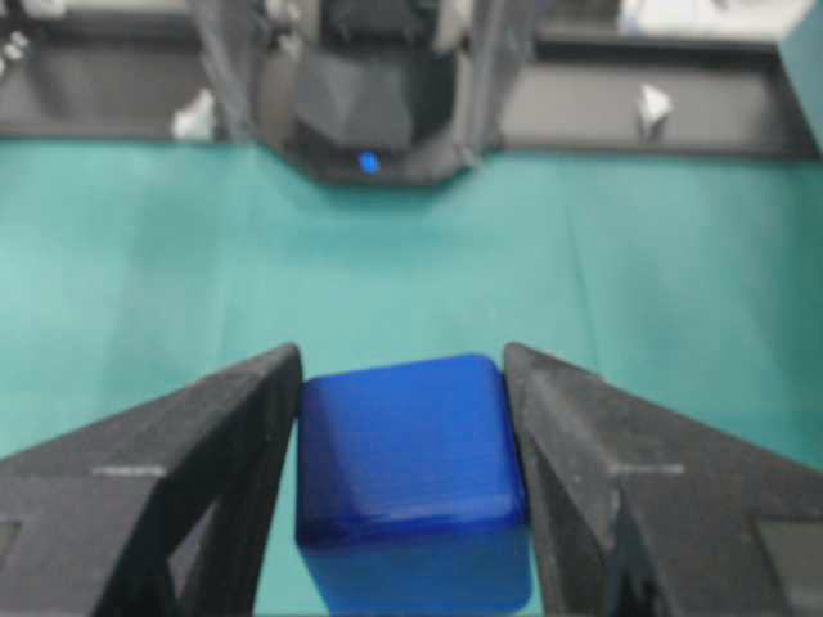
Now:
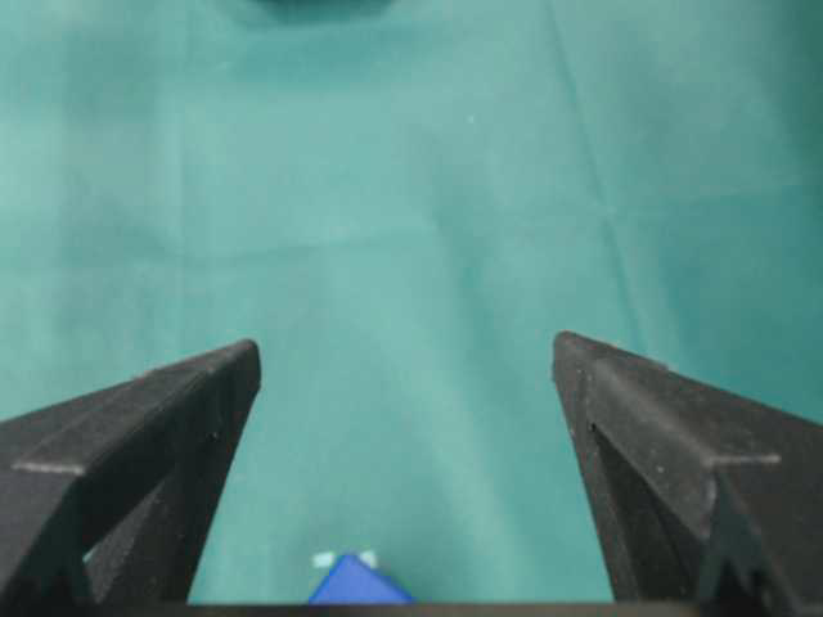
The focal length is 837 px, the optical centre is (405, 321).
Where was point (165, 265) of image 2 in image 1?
hidden
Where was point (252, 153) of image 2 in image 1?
[292, 317]
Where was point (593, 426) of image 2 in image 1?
on the gripper
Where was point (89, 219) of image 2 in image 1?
[134, 355]
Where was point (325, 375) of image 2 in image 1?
hidden
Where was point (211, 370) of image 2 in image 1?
on the gripper
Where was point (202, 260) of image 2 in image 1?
hidden
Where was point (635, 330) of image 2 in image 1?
hidden
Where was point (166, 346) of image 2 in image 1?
hidden
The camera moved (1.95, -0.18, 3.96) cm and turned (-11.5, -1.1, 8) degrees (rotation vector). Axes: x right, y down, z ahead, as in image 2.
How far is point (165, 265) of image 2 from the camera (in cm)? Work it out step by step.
In image 1: hidden, so can't triangulate
Depth ≈ 45.7 cm
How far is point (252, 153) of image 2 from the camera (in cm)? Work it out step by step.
In image 1: (292, 317)
Lens distortion: small
Without the rotation = (292, 317) rotated by (11.5, 1.1, -8) degrees = (295, 162)
Disparity in x = 295 − 252 = 43 px
Pixels from centre = 295 − 405 = -110 px
Depth = (focal length × move right − pixels from centre × move ahead) / disparity = (837 × 1.95 − (-110) × 3.96) / 43 = (1632.15 − (-435.6)) / 43 = 2067.75 / 43 = 48.1 cm
